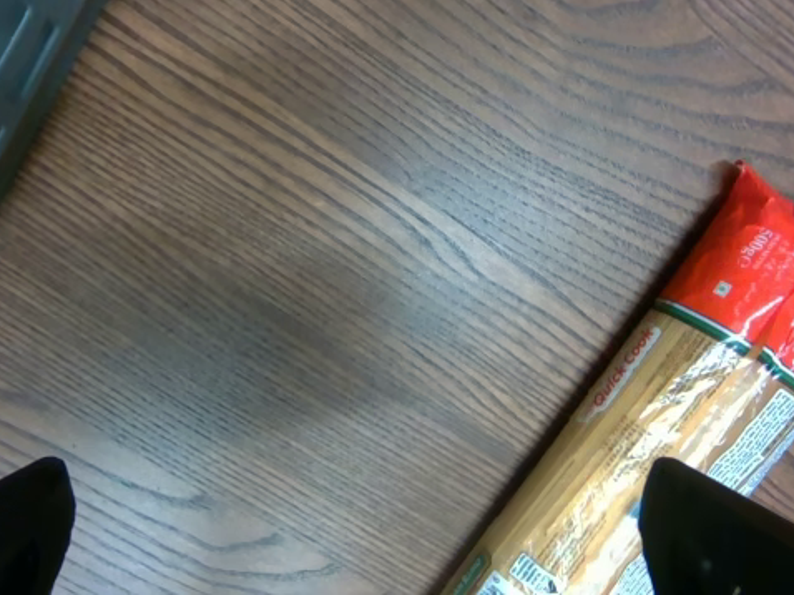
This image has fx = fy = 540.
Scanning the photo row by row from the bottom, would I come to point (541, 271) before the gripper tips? no
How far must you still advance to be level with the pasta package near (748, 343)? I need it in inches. 4.6 inches
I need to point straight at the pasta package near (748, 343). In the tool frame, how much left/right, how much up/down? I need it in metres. right: 0.163 metres, down: 0.040 metres
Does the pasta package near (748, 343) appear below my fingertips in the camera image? no
